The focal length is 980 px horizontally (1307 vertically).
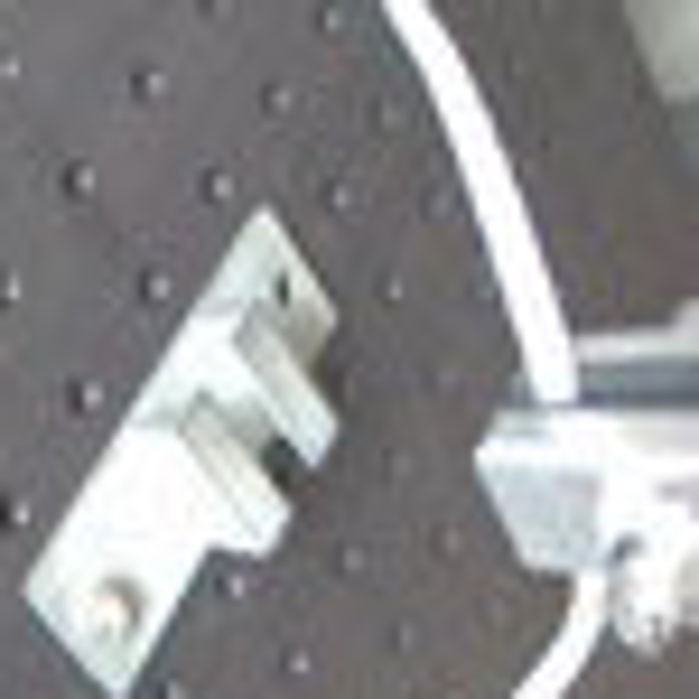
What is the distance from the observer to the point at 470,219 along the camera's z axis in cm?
28.3

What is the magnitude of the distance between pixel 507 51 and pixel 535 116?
1.8cm

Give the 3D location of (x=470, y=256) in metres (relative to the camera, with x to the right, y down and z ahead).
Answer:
(0.035, -0.020, 0.282)

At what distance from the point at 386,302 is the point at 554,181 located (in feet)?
0.251

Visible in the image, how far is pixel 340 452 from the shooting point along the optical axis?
25.1 cm

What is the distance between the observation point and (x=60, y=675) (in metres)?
0.201

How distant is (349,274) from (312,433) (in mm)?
52

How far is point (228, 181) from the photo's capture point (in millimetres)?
232

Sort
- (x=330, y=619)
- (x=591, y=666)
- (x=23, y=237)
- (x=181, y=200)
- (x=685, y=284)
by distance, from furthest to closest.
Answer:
(x=685, y=284)
(x=591, y=666)
(x=330, y=619)
(x=181, y=200)
(x=23, y=237)

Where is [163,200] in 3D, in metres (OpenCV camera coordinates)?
(-0.043, -0.026, 0.221)

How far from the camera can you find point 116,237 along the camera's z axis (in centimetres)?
21.3

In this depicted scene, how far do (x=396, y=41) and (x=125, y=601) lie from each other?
13.7 centimetres

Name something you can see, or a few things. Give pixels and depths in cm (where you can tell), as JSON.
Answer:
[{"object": "metal clip", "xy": [181, 433], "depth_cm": 19.1}, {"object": "white cable", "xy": [479, 181]}]

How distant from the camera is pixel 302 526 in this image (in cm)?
24.2

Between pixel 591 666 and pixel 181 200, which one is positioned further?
pixel 591 666

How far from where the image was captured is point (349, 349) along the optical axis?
0.254 meters

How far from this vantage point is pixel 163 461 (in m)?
0.204

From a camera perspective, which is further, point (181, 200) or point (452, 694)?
point (452, 694)
